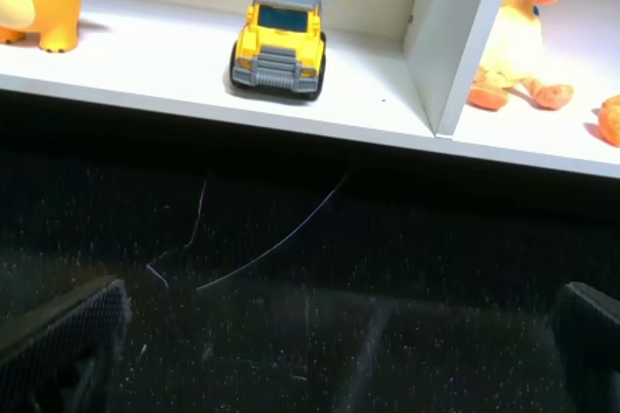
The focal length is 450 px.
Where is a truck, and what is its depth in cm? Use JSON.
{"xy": [279, 51], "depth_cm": 27.8}
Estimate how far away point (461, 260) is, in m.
0.341
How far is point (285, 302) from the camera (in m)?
0.282
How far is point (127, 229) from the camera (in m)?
0.314
